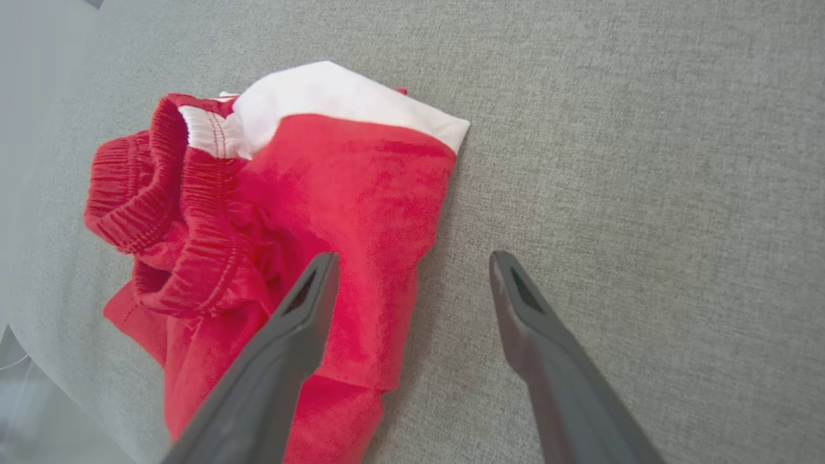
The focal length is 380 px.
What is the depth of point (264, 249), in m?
0.146
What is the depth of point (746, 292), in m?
0.111
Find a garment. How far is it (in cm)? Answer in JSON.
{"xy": [295, 217], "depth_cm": 14.4}
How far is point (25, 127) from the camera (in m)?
0.753
